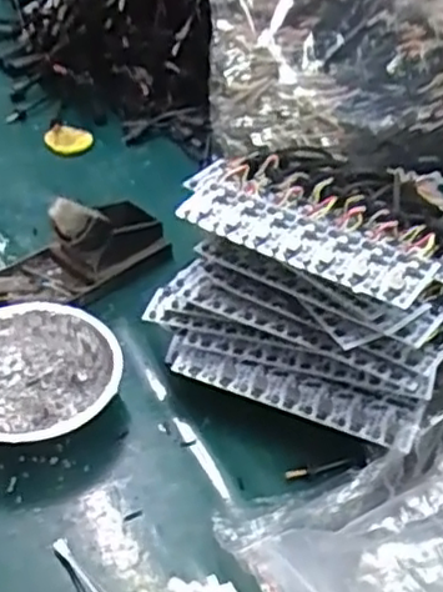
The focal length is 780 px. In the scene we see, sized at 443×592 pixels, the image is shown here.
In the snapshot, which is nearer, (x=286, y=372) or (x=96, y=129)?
(x=286, y=372)

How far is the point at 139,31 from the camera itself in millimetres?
838

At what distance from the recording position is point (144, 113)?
0.870m

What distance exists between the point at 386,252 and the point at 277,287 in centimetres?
8.5

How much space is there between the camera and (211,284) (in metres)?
0.555

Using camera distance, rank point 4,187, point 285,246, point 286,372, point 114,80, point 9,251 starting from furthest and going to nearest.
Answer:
1. point 114,80
2. point 4,187
3. point 9,251
4. point 286,372
5. point 285,246

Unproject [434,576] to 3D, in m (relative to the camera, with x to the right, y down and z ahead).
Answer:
(0.106, 0.139, 0.374)

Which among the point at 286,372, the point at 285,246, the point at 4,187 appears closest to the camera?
the point at 285,246

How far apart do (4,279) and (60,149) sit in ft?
0.740

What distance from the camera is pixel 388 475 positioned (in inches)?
19.35

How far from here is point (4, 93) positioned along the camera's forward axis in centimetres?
88.0

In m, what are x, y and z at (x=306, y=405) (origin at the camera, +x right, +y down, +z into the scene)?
(0.059, 0.076, 0.537)

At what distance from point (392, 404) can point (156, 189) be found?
37.2 centimetres

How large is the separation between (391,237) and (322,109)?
0.297 m

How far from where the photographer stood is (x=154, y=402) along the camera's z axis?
58.6 centimetres

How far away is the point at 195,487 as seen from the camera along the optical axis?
1.740ft

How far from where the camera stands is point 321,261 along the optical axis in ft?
1.582

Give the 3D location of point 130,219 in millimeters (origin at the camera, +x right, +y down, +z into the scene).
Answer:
(-78, -65, 680)

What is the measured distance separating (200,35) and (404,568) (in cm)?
59.9

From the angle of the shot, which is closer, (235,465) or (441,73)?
(235,465)

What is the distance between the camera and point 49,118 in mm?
862

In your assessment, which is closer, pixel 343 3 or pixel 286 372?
pixel 286 372

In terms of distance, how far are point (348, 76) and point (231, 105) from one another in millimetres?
115
